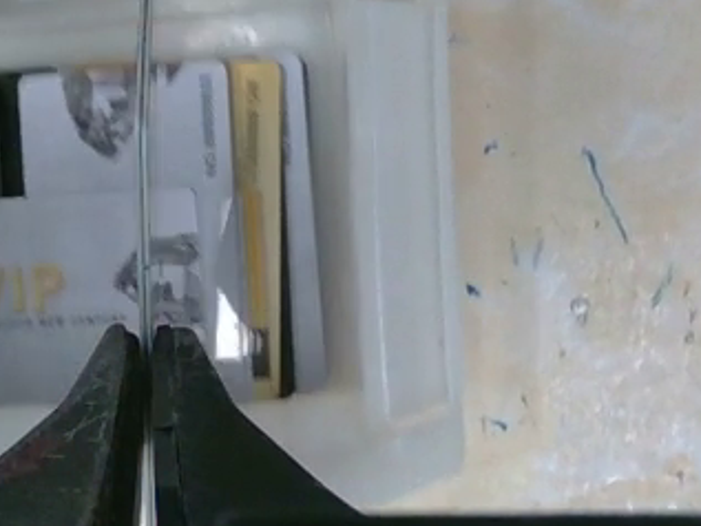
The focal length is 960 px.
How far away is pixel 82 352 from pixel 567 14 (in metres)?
0.146

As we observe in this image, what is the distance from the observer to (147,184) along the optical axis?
0.753 ft

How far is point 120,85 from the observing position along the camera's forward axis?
23.0cm

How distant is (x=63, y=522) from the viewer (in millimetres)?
75

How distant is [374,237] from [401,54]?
0.044 meters

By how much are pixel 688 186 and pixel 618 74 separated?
0.104ft

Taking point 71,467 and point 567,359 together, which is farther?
point 567,359

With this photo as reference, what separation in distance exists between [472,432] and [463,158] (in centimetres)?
6.9

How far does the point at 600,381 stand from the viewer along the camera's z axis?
24.9 cm

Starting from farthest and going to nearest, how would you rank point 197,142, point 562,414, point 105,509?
point 562,414
point 197,142
point 105,509

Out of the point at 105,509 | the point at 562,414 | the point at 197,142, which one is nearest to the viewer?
the point at 105,509

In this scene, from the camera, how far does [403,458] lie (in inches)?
9.36

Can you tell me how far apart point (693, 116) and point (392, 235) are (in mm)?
77

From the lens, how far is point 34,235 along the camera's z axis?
23.5 centimetres

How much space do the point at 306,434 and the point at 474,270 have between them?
58 mm

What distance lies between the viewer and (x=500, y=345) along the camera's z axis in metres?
0.249

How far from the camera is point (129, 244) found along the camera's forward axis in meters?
0.234

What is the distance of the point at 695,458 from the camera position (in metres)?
0.251

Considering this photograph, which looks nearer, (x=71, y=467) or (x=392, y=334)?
(x=71, y=467)

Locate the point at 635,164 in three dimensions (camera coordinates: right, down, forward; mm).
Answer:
(67, -24, 244)

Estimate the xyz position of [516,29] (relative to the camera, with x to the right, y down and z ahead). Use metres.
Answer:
(0.039, -0.057, 0.242)

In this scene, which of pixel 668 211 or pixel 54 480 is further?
pixel 668 211

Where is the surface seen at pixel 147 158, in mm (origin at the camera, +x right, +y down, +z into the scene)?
(-50, -26, 229)
